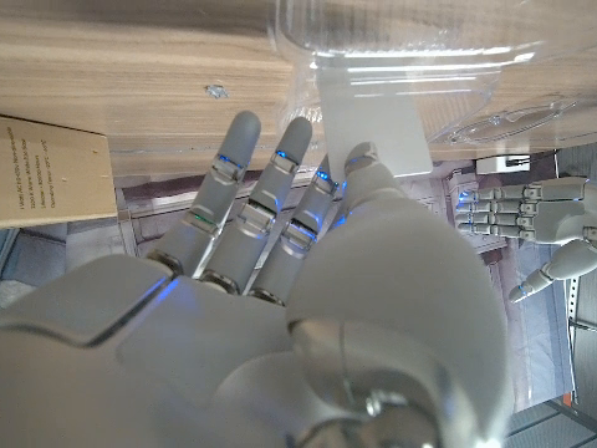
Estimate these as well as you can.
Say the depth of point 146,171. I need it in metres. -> 0.579
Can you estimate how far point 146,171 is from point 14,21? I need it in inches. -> 19.0
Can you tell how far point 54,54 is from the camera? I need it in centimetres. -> 16.1
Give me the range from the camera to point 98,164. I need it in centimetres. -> 30.2
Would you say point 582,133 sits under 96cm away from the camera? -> yes
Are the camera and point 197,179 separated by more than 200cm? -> no
